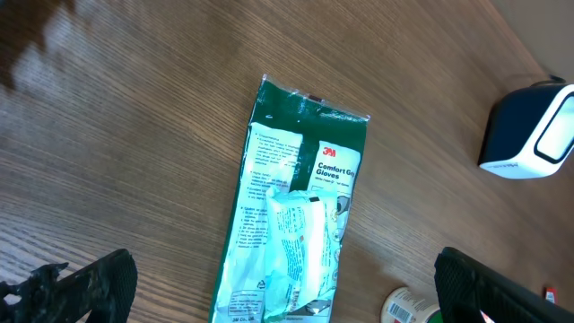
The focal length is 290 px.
Q1. how much left or right till im lined up with the white-faced barcode scanner
Measure in centimetres.
A1. 30.0 cm to the right

Q2. How much distance separates the camera from the white-faced barcode scanner? Measure in centimetres.
A2. 35.5 cm

